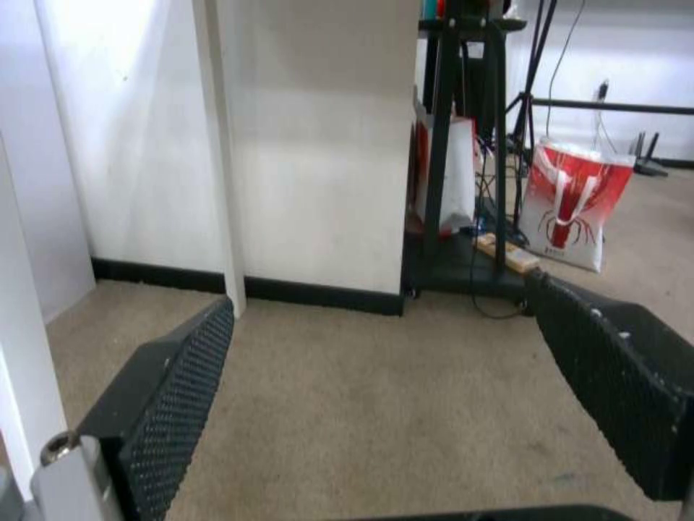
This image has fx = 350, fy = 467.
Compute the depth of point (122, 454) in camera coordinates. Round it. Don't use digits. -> six centimetres
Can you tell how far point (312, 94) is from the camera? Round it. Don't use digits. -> eighty centimetres
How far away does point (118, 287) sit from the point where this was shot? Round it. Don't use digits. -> ninety-nine centimetres
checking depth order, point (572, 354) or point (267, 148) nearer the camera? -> point (572, 354)
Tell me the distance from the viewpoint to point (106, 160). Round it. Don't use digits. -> ninety centimetres
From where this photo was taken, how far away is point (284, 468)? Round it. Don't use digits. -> fifty-nine centimetres
